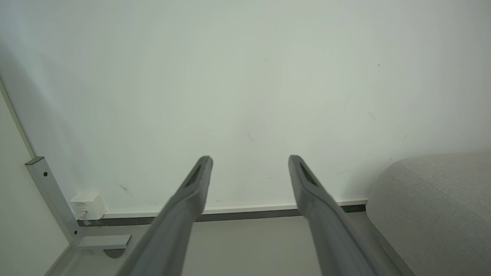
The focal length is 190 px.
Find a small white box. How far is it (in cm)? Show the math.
Location: (87, 205)
Edges: (82, 191), (93, 219)
Size in the image = sqrt((93 - 82)**2 + (219 - 191)**2) = 30 px
Real size ~ 11.3 cm
Distance from the camera = focal length * real size / size in the image = 190 * 11.3 / 30 = 71.6 cm
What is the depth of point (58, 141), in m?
0.601
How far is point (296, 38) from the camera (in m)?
0.529
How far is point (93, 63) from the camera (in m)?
0.520
